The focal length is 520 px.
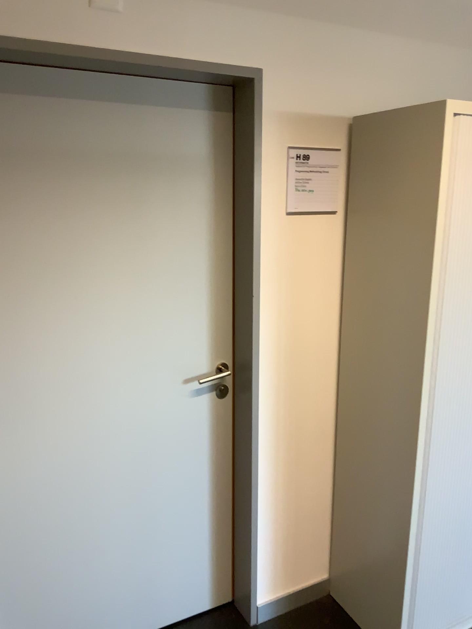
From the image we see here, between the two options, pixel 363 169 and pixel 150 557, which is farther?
pixel 150 557

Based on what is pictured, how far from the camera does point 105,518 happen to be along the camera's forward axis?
182 centimetres

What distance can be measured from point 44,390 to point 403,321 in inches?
45.4

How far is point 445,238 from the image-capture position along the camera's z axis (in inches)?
59.9

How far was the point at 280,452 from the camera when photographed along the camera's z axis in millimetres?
1953

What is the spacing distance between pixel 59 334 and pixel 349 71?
130 centimetres

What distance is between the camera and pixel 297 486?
6.65 feet

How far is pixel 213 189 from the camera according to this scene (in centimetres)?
178

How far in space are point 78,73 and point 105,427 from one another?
110 cm

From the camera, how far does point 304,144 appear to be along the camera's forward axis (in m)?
1.76

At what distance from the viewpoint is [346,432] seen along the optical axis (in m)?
1.97

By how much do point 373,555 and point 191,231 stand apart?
1343 millimetres

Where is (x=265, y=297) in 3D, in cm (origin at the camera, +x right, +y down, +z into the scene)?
(11, -4, 181)

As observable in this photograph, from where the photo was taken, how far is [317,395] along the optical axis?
198 centimetres

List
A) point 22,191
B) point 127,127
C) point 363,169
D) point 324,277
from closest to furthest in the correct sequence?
point 22,191 < point 127,127 < point 363,169 < point 324,277

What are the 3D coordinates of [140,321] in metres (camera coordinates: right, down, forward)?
(-0.32, 0.05, 1.74)

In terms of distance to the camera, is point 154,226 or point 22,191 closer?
point 22,191

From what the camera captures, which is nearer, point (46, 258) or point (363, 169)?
point (46, 258)

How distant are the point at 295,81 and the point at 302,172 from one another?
287mm

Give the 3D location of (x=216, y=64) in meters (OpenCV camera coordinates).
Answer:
(-0.05, -0.72, 1.54)

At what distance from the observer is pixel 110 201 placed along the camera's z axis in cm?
162

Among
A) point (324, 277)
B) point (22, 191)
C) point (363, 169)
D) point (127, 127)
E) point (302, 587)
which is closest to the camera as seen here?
point (22, 191)

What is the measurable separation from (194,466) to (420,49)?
5.72ft
